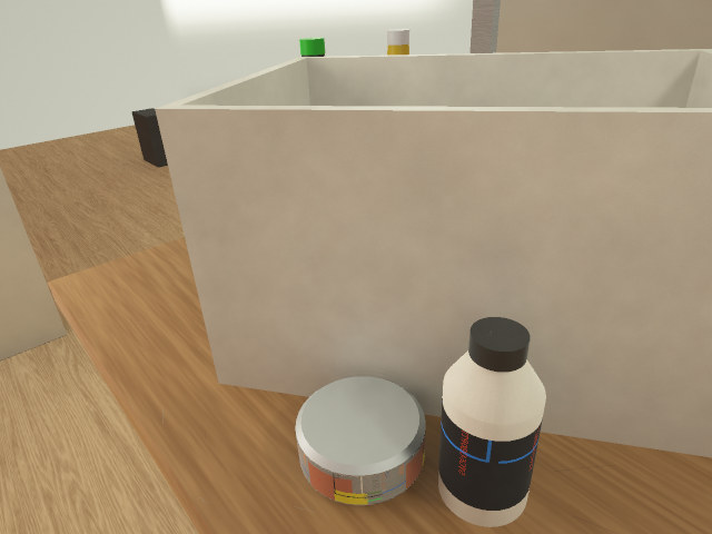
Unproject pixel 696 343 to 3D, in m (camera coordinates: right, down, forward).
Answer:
(0.199, 0.044, 0.290)

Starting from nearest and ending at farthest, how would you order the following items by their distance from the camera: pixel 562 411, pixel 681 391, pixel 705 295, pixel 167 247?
1. pixel 705 295
2. pixel 681 391
3. pixel 562 411
4. pixel 167 247

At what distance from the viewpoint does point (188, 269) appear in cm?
58.6

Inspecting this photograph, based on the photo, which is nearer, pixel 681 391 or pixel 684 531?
pixel 684 531

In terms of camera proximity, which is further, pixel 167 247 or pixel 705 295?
pixel 167 247

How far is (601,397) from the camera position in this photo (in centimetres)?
32.5

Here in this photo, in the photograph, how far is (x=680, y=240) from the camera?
26.5 cm

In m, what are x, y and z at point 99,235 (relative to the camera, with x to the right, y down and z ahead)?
(-1.215, -0.150, 2.362)

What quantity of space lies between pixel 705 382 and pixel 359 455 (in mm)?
213

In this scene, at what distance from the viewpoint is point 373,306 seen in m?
0.335

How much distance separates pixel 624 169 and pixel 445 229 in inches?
3.84

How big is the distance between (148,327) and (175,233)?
1.982 metres

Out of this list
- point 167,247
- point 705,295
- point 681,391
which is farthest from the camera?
point 167,247

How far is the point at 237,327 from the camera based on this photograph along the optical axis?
14.77 inches

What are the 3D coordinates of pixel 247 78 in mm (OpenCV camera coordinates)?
(-87, -152, 401)

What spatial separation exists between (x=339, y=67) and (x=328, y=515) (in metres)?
0.410

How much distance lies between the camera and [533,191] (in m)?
0.272

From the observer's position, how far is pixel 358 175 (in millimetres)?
292

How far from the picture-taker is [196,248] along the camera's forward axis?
34.9 cm

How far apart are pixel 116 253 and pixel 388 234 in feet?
7.098

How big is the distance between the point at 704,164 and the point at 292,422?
301mm

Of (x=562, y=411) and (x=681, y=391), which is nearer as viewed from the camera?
(x=681, y=391)

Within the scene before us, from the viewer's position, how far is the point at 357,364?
363 millimetres
